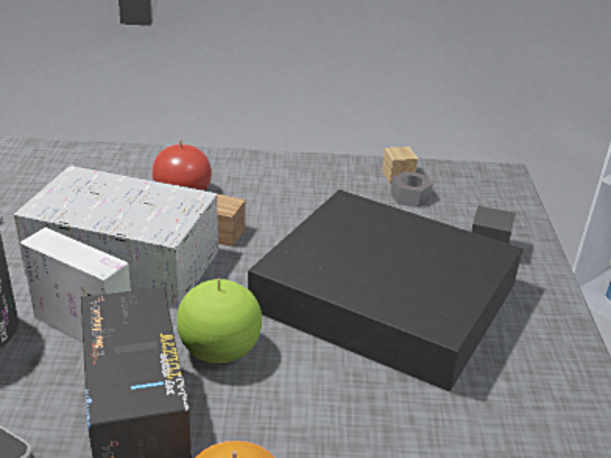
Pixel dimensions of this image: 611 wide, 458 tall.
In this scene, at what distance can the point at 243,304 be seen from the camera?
0.596 meters

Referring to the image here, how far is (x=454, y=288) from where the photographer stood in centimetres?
64.7

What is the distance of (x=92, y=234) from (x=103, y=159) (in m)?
0.257

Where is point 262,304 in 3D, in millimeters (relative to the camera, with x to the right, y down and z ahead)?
(-37, 65, 666)

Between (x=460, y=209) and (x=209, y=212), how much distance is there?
28.7 centimetres

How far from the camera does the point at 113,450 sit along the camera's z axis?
0.477m

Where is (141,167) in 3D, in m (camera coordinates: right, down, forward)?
(-0.185, -0.069, 0.883)

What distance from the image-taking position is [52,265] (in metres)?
0.606

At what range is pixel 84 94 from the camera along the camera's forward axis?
2605 millimetres

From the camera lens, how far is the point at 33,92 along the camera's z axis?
102.19 inches

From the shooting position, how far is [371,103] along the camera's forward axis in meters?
2.657

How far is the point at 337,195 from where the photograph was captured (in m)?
0.767

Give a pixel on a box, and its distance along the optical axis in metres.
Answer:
[134, 396], 0.481 metres
